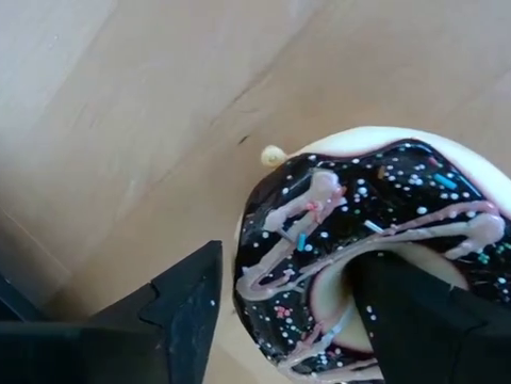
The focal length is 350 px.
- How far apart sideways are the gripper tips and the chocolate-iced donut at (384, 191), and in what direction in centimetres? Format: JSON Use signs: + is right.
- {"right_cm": 2.1}
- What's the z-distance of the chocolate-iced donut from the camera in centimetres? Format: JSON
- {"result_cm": 7.5}
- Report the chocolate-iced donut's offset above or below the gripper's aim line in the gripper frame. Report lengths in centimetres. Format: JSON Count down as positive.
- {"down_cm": -3.0}
